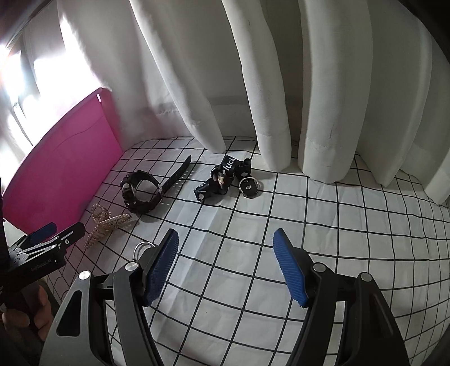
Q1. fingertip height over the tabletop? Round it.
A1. 0.07 metres

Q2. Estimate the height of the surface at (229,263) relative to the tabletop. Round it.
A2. 0.00 metres

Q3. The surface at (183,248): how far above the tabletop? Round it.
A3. 0.00 metres

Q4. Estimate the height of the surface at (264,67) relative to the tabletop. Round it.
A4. 0.15 metres

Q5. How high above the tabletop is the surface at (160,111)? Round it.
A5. 0.07 metres

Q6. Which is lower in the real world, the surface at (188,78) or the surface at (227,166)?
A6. The surface at (227,166)

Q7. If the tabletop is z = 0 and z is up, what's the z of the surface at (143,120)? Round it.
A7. 0.05 metres

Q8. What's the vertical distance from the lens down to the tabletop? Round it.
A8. 0.19 metres

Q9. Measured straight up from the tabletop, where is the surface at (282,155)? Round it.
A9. 0.03 metres

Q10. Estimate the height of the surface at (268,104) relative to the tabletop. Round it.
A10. 0.11 metres

